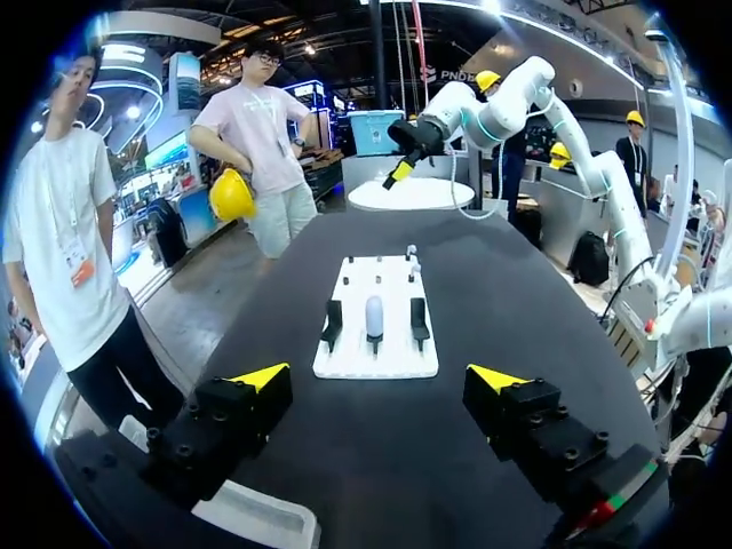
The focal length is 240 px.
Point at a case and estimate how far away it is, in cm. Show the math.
Position in the image: (374, 315)
Endpoints: (374, 295), (374, 342)
Size in pixels = 342 - 295 = 47 px
True size: about 5.9 cm
Distance from the camera = focal length * true size / size in pixels = 240 * 5.9 / 47 = 30.1 cm
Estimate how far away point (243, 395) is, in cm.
6.5
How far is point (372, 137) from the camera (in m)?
1.350
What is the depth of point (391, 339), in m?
0.318
